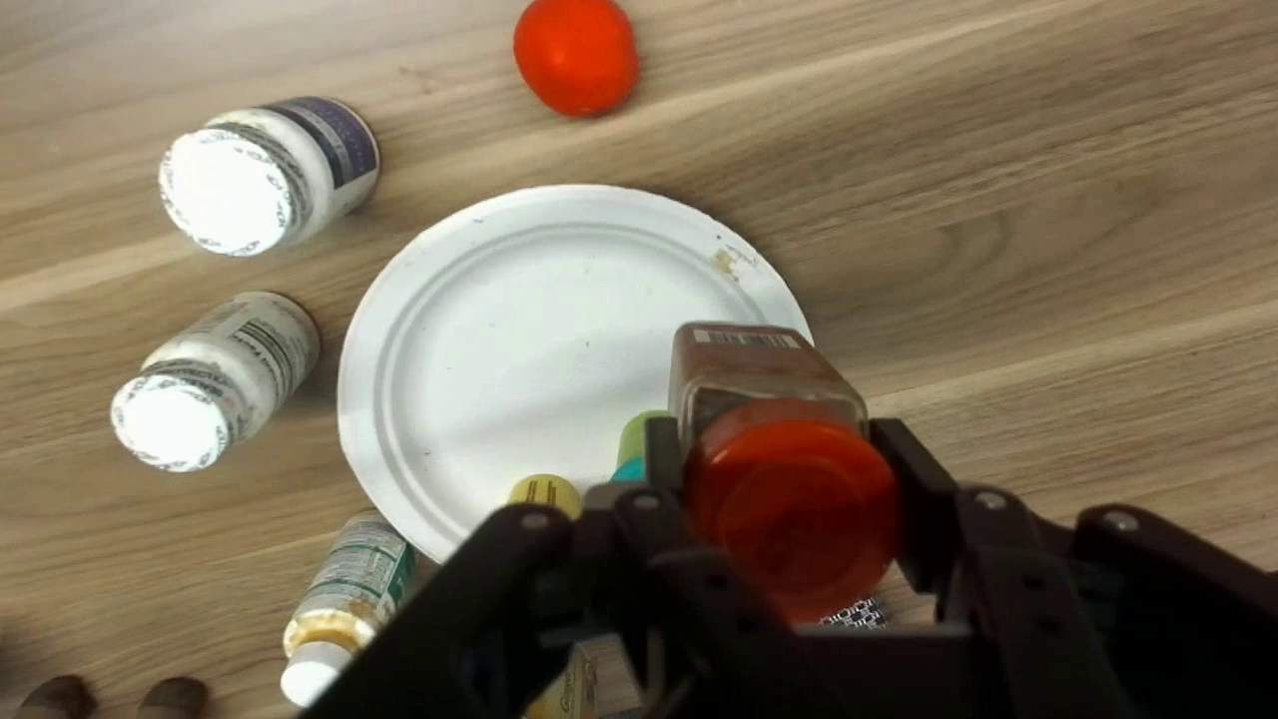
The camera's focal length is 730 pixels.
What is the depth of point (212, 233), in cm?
23.1
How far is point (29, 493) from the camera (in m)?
0.367
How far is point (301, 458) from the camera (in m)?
0.363
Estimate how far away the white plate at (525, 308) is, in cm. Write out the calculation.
Actual size ~ 20.0 cm
Edges: (354, 470), (709, 217)
Size in pixels = sqrt((709 - 354)**2 + (470 - 217)**2) = 436 px
Depth = focal length * actual size / size in pixels = 730 * 20.0 / 436 = 33.5 cm
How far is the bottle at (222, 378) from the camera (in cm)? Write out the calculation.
Actual size ~ 8.7 cm
Edges: (126, 446), (310, 318)
Size in pixels = sqrt((310 - 126)**2 + (446 - 318)**2) = 224 px
Depth = focal length * actual size / size in pixels = 730 * 8.7 / 224 = 28.4 cm
